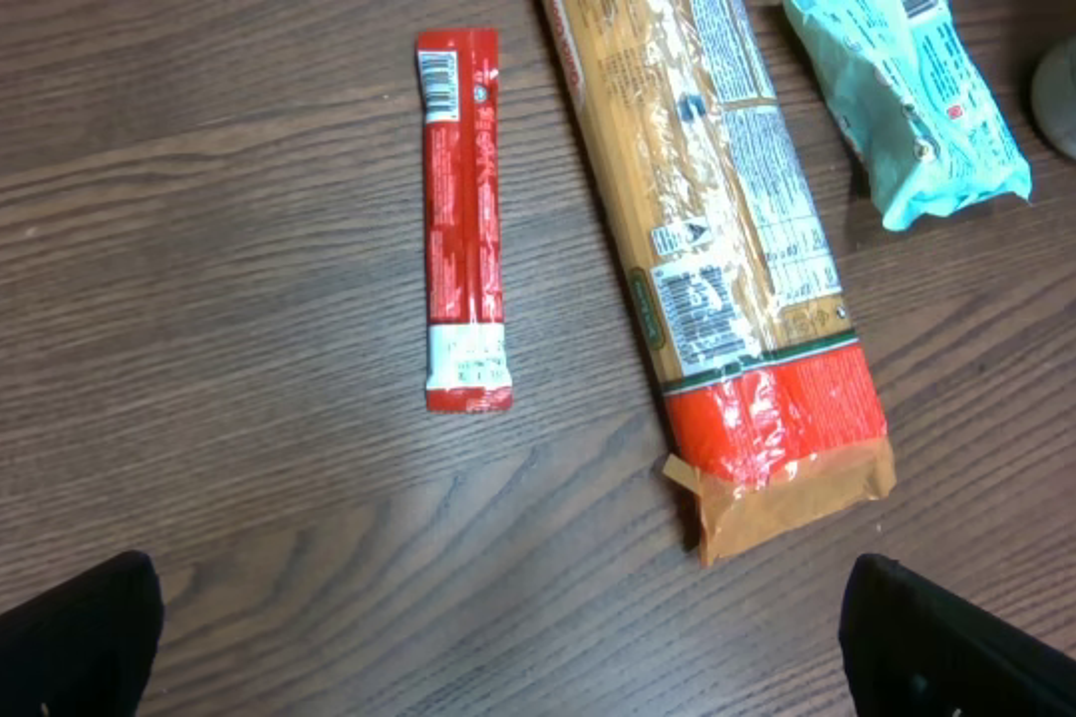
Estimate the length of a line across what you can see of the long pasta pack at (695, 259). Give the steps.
Actual size: about 7.9 cm
Endpoints: (629, 281), (818, 219)
Size in pixels = sqrt((818 - 629)^2 + (281 - 219)^2) = 199 px
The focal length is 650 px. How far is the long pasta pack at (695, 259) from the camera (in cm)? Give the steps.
Distance from the camera = focal length * actual size / size in pixels = 650 * 7.9 / 199 = 25.8 cm
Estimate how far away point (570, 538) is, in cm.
25.9
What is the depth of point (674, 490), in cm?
26.7
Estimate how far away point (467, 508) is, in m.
0.254
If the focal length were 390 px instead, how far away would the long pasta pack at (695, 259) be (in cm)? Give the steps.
Distance from the camera = focal length * actual size / size in pixels = 390 * 7.9 / 199 = 15.5 cm
